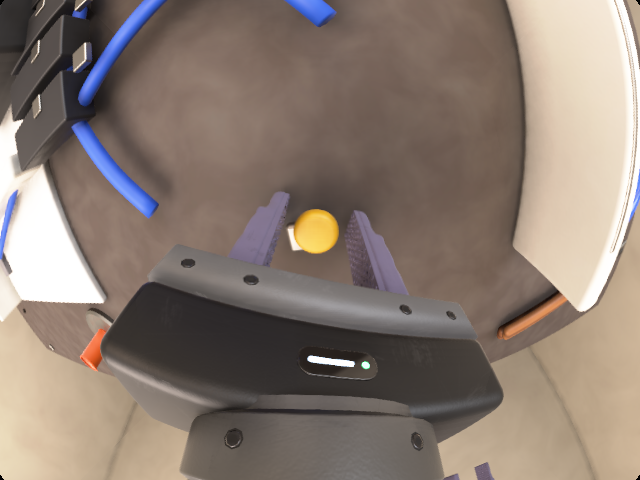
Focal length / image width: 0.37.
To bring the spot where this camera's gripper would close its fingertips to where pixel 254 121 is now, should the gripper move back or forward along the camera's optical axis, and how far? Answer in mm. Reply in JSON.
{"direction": "back", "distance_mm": 27}

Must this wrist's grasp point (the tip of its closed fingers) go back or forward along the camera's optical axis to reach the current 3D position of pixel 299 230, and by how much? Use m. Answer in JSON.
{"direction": "back", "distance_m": 0.023}

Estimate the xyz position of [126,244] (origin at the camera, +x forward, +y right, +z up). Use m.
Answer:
(0.205, -0.215, -0.005)

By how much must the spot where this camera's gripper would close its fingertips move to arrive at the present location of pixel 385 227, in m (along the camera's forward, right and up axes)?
(0.014, 0.057, -0.008)

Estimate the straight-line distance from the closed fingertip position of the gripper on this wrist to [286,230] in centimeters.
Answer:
2.8

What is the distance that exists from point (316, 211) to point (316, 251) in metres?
0.029

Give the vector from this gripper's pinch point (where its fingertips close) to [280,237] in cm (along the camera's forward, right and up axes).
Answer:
(1.8, -3.2, -1.7)

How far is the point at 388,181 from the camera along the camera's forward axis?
0.180m

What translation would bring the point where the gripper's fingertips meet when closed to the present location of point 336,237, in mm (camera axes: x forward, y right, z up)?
(-19, 13, -17)

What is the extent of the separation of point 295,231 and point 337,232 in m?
0.029

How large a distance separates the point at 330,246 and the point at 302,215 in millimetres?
30

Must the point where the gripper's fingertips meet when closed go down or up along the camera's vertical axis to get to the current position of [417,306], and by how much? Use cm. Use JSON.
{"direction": "down", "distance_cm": 4.2}

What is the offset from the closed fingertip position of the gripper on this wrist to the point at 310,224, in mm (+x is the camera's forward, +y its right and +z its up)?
(-25, -5, -9)

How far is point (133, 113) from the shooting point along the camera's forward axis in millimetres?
144

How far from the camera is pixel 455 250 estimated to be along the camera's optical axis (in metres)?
0.211

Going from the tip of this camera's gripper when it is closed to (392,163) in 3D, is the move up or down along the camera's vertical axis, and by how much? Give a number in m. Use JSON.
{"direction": "up", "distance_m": 0.040}

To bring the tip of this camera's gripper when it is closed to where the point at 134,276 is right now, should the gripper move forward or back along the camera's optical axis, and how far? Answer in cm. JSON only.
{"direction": "forward", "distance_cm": 4.1}

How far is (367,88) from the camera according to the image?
14.7cm

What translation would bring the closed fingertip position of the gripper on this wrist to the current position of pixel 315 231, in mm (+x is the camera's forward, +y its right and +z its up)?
(-22, -2, -13)

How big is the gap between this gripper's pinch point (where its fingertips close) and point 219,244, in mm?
96
